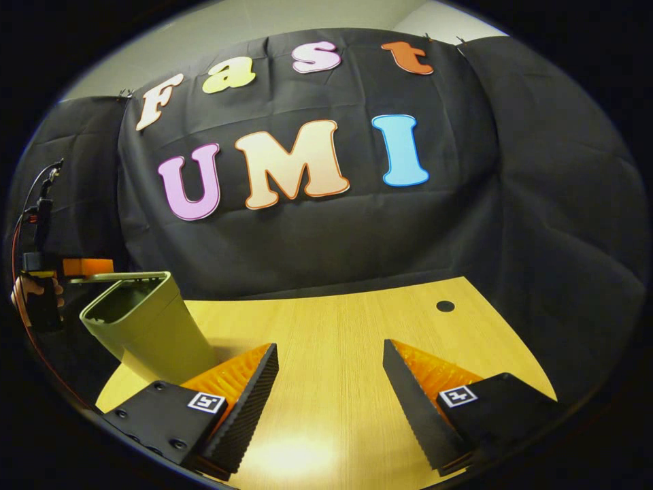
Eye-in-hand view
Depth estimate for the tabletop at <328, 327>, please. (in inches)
23.0
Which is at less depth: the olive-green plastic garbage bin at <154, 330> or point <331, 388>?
olive-green plastic garbage bin at <154, 330>
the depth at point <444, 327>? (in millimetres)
486
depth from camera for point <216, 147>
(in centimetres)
62.2
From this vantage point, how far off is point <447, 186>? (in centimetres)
66.9
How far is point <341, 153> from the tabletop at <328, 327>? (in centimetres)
58.6
